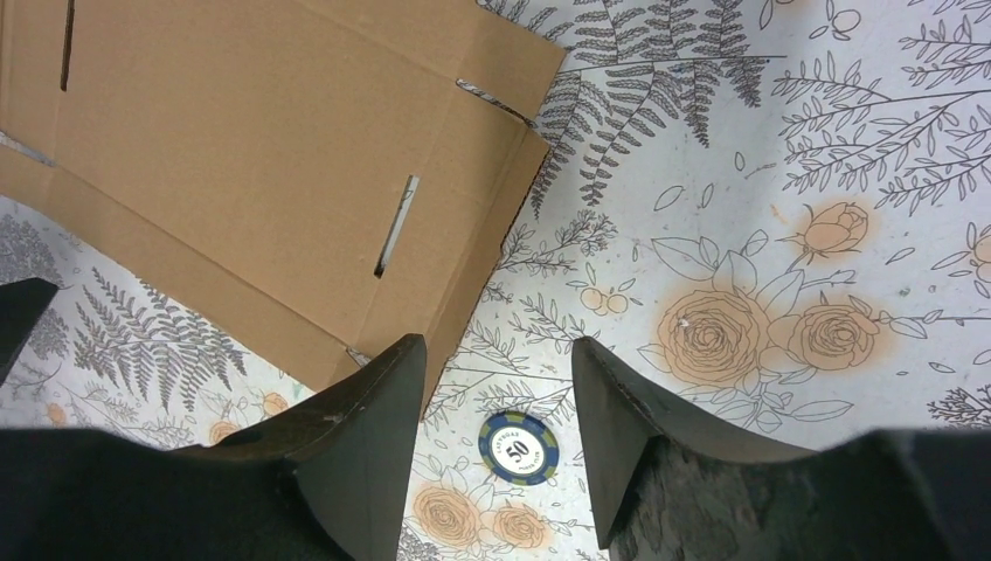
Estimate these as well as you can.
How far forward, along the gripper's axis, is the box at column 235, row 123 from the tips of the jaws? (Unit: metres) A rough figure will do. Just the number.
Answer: 0.13
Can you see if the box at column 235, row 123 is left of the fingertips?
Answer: Yes
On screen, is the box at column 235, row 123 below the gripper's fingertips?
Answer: No
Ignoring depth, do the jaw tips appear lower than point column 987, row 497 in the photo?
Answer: No
